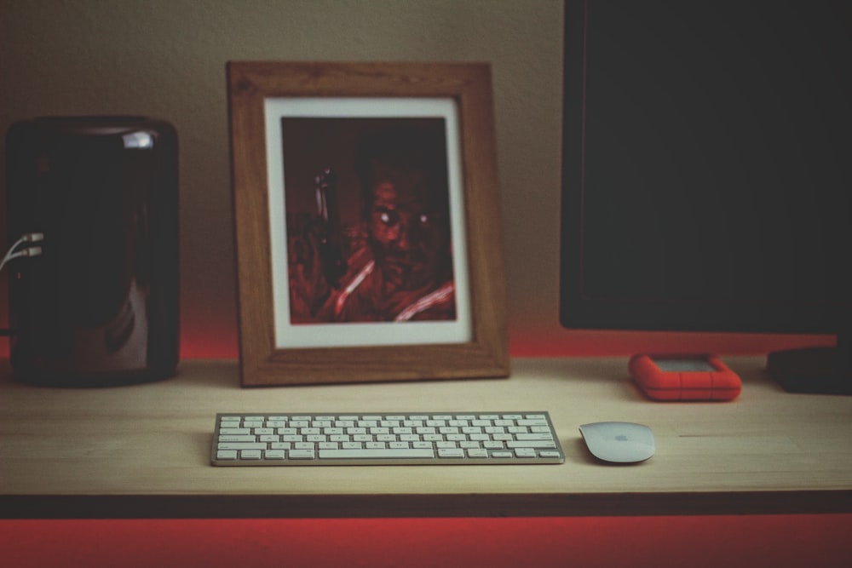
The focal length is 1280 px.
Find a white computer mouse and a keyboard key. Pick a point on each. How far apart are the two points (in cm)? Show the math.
White computer mouse: at (618, 441), depth ≈ 101.6 cm
Keyboard key: at (375, 454), depth ≈ 100.4 cm
Difference across the image ≈ 19.4 cm
Depth difference = 101.6 - 100.4 = 1.2 cm
Straight-line distance = √(difference across the image² + depth difference²) = √(19.4² + 1.2²) = 19.4 cm
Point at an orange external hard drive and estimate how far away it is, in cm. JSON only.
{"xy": [684, 377], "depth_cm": 116.8}
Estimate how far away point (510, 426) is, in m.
1.05
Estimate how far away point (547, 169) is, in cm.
138.9
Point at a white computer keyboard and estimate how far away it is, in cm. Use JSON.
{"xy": [384, 439], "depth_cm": 102.6}
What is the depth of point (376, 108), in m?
1.27
